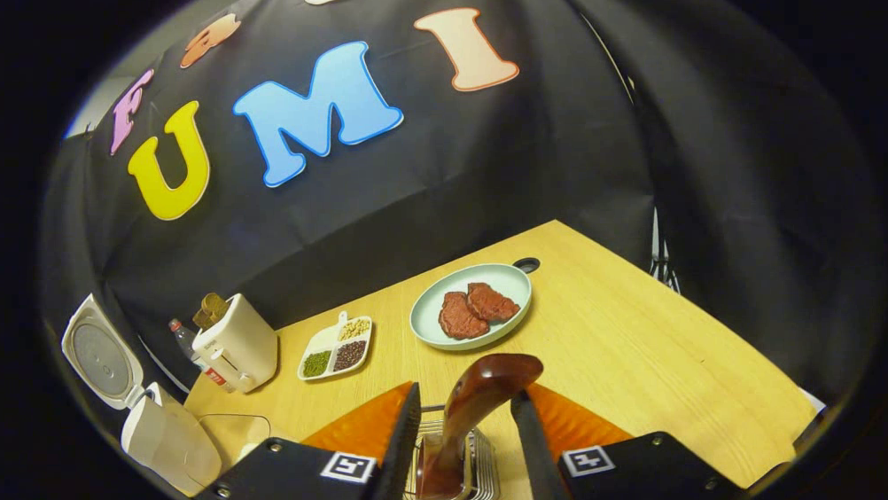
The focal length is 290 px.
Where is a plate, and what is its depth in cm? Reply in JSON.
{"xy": [507, 279], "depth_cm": 45.1}
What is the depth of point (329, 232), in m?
0.585
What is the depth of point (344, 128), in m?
0.505
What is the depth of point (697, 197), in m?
0.450
